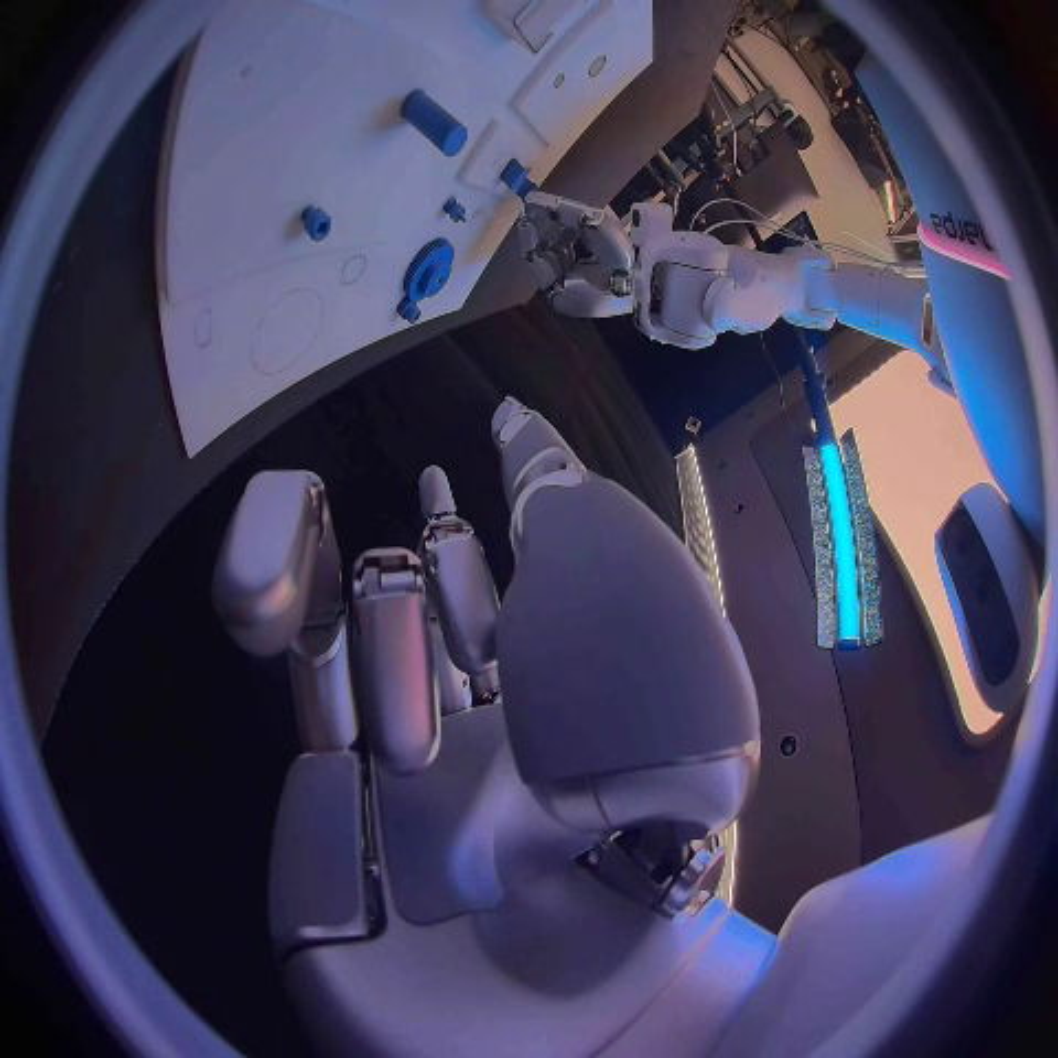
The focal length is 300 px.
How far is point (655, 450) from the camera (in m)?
2.471
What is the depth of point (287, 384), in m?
0.199
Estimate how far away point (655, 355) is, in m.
2.618
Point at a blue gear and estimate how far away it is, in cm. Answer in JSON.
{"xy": [430, 265], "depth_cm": 24.3}
